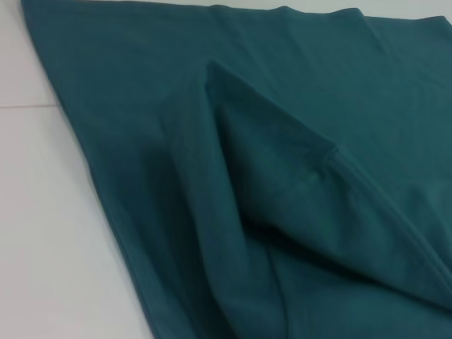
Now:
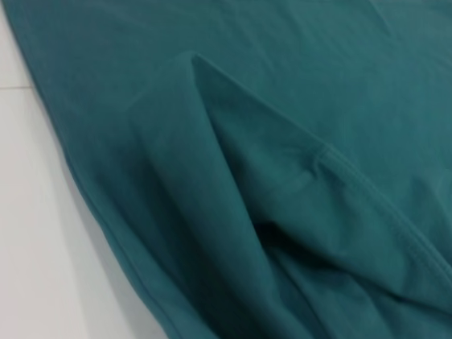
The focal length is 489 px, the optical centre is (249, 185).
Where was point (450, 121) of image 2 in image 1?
[445, 136]
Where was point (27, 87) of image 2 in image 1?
[54, 105]
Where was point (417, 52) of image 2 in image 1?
[412, 71]
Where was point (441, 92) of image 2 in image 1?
[435, 108]
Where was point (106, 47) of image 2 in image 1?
[123, 68]
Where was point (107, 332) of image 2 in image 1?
[134, 326]
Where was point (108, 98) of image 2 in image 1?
[127, 115]
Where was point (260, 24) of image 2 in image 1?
[265, 46]
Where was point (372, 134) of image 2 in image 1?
[372, 148]
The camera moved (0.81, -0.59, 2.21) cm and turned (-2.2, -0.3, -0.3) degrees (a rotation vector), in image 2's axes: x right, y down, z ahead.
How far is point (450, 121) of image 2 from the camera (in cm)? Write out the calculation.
In image 1: (445, 136)
Lens distortion: small
With the camera's turn undone = (445, 136) rotated by (2.2, 0.3, 0.3) degrees = (449, 118)
Disparity in y = 118 - 121 = -3 px, too small to triangulate
Estimated depth ~ 42.2 cm
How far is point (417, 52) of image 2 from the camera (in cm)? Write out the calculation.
In image 1: (412, 71)
Lens distortion: small
With the camera's turn undone = (412, 71) rotated by (2.2, 0.3, 0.3) degrees = (417, 52)
Disparity in x = 417 - 417 = 0 px, too small to triangulate
Estimated depth ~ 49.9 cm
